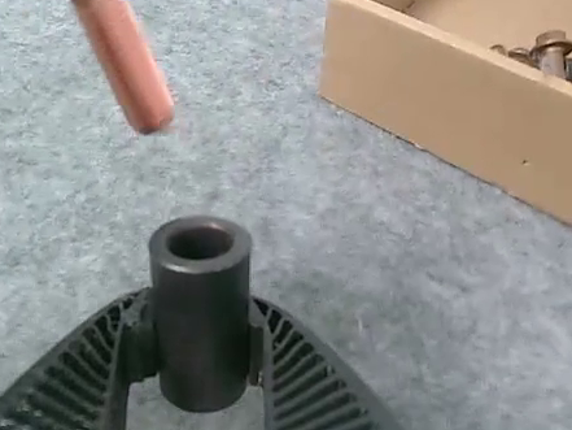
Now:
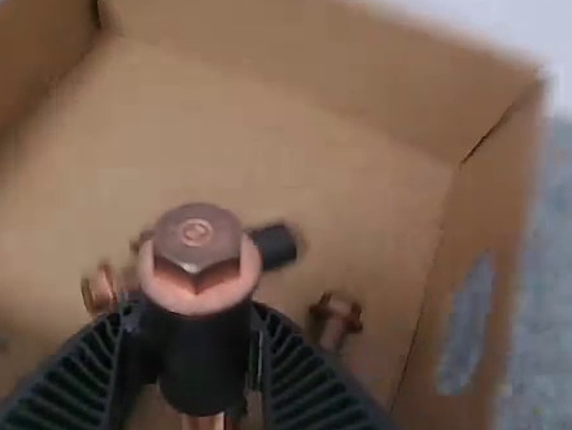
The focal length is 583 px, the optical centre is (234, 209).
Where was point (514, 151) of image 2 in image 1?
out of view
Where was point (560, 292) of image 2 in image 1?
out of view
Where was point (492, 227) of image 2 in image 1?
out of view
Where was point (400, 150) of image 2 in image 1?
out of view
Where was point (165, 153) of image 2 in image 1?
[515, 24]
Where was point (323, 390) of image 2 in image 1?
on the gripper
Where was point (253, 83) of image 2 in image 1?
out of view
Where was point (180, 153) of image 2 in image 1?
[527, 25]
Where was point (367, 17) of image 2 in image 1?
out of view
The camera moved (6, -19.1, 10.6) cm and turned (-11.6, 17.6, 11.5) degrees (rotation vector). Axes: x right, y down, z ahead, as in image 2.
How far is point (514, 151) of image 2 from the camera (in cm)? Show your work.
In image 1: out of view, so can't triangulate
Estimated depth ≈ 22.2 cm
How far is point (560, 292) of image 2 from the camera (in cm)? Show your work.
In image 1: out of view, so can't triangulate
Estimated depth ≈ 25.9 cm
